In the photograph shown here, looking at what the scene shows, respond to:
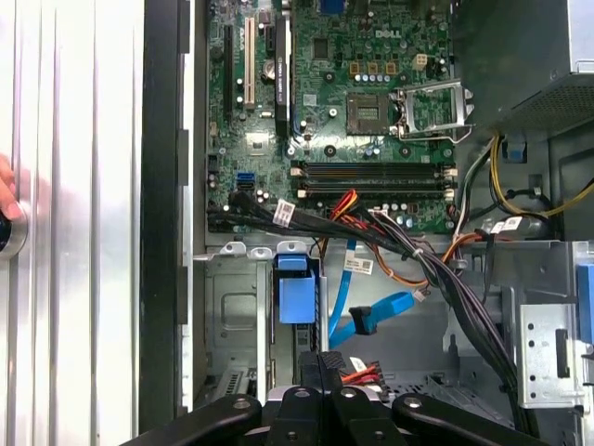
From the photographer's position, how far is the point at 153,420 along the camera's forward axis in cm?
19.2

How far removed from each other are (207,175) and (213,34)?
5.70 inches

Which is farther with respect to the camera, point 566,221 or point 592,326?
point 566,221

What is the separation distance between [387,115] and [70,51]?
33.2 cm

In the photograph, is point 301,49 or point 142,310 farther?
point 301,49

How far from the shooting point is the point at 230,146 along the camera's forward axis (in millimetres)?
360

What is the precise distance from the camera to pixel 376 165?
1.177 feet

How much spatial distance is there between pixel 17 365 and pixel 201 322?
0.641ft

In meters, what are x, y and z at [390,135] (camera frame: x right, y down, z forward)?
(0.095, -0.092, 0.367)

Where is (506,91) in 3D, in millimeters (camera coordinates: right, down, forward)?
(172, -110, 296)

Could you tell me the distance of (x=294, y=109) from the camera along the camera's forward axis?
0.358 metres

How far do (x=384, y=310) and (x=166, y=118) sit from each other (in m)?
0.158

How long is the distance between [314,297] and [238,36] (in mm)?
282

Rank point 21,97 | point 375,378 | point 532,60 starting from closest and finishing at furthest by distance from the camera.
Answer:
point 375,378
point 532,60
point 21,97

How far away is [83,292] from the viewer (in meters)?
0.367

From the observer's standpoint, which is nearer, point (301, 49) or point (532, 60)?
point (532, 60)

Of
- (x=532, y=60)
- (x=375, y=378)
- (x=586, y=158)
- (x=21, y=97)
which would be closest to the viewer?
(x=375, y=378)

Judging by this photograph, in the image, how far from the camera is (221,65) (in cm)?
36.3

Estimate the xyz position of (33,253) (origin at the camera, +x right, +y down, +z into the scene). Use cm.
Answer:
(-26.3, 2.6, 36.7)

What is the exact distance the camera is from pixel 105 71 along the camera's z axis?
37.7 cm

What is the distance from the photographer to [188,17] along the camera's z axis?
210 mm

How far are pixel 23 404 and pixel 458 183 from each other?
19.19 inches

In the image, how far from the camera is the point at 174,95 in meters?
0.202
